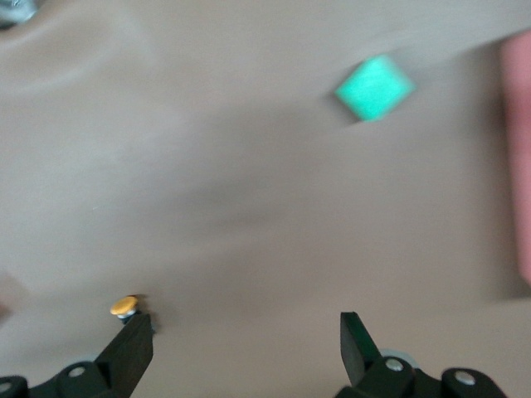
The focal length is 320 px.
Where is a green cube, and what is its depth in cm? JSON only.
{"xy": [377, 86], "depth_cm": 32.9}
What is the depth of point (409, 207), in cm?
41.4
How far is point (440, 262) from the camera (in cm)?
43.2
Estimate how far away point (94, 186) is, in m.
0.468
